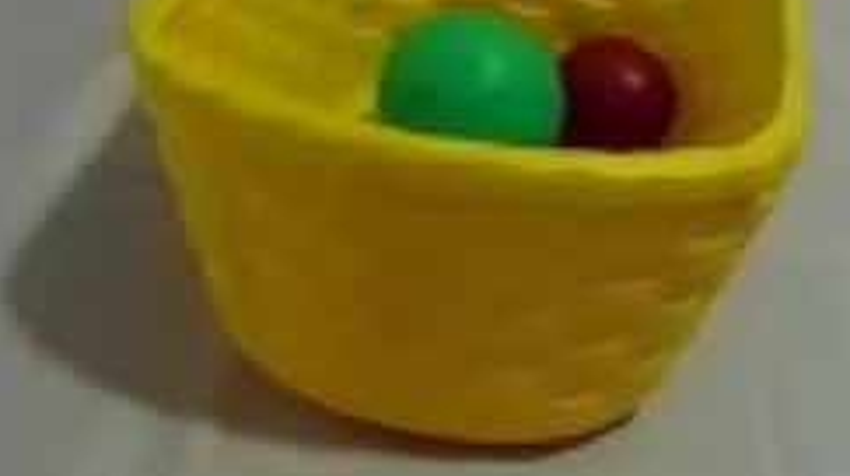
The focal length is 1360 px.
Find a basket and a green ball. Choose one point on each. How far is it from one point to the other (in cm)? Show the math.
Basket: pixel (477, 236), depth: about 33.2 cm
Green ball: pixel (477, 78), depth: about 45.8 cm
Gap across the image: about 5.8 cm
Depth gap = 45.8 - 33.2 = 12.6 cm
Total distance = sqrt(gap across the image^2 + depth gap^2) = sqrt(5.8^2 + 12.6^2) = 13.9 cm
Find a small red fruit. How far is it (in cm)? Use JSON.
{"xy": [617, 96], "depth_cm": 48.3}
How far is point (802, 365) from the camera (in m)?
0.42
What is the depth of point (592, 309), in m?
0.35
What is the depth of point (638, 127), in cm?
48.6
